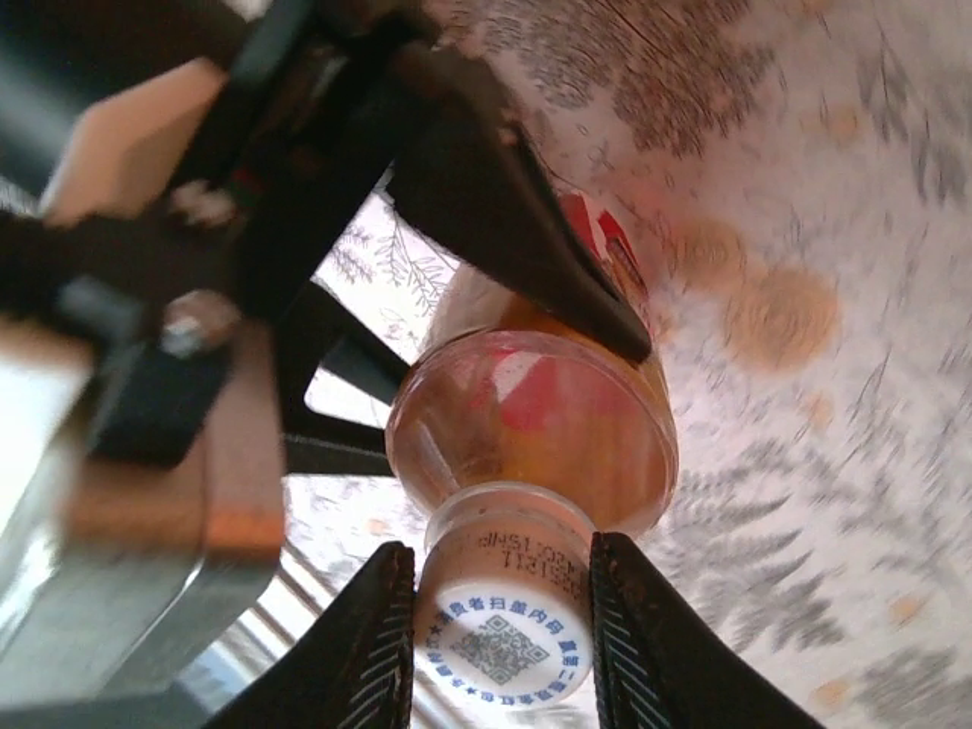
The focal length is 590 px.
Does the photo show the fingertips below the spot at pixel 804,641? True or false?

False.

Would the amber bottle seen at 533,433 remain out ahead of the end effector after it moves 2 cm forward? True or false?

true

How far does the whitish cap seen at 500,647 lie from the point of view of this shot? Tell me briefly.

About 8 cm from the camera.

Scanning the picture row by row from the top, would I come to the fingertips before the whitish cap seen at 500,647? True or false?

True.

